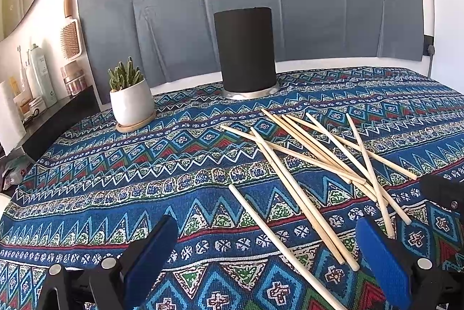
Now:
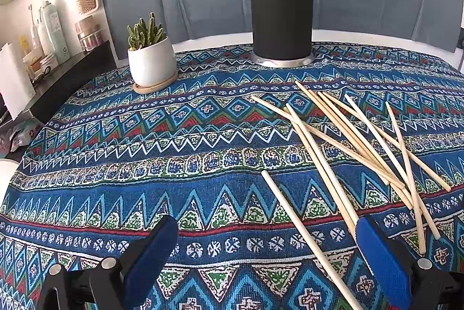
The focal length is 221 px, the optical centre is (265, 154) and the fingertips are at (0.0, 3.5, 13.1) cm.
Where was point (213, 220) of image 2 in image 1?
[186, 229]
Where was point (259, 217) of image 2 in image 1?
[226, 223]
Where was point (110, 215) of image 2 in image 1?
[96, 233]
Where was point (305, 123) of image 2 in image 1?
[269, 142]
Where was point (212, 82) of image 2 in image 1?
[186, 117]
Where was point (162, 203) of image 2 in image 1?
[142, 220]
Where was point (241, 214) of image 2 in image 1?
[209, 221]
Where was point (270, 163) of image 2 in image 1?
[237, 178]
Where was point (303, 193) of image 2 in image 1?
[267, 200]
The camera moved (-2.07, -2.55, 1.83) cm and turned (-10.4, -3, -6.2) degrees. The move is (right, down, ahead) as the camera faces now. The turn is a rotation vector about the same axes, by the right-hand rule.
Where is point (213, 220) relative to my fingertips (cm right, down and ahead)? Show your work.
Match in image 1: (186, 229)
Lens distortion: significant, but it mostly cancels in the depth
With the camera's turn undone = (186, 229) rotated by (10.4, 3, 6.2) degrees = (197, 178)
Disparity in y = 178 − 220 = -42 px
Pixels from centre = 178 − 154 = 24 px
Depth = (focal length × move down − pixels from centre × move ahead) ÷ disparity = (221 × (-2.55) − 24 × 1.83) ÷ (-42) = (-563.55 − 43.92) ÷ (-42) = -607.47 ÷ (-42) = 14.5 cm
Right of the camera ≈ -3.6 cm
Down from the camera ≈ 4.6 cm
Offset = (right, down, depth) − fingertips = (-3.6, 4.6, 14.5) − (0.0, 3.5, 13.1) = (-3.6, 1.1, 1.4) cm
Between the fingers? maybe
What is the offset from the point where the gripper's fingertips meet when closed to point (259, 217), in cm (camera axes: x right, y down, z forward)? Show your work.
Match in image 1: (226, 223)
Lens distortion: small
With the camera's turn undone = (226, 223) rotated by (10.4, 3, 6.2) degrees = (234, 177)
Disparity in y = 177 − 217 = -40 px
Pixels from centre = 177 − 154 = 23 px
Depth = (focal length × move down − pixels from centre × move ahead) ÷ disparity = (221 × (-2.55) − 23 × 1.83) ÷ (-40) = (-563.55 − 42.09) ÷ (-40) = -605.64 ÷ (-40) = 15.1 cm
Right of the camera = (x − centre x) × depth ÷ focal length = (259 − 265) × 15.1 ÷ 221 = -0.4 cm
Down from the camera = (y − centre y) × depth ÷ focal length = (217 − 154) × 15.1 ÷ 221 = 4.3 cm
Offset = (right, down, depth) − fingertips = (-0.4, 4.3, 15.1) − (0.0, 3.5, 13.1) = (-0.4, 0.8, 2.0) cm
Between the fingers? no
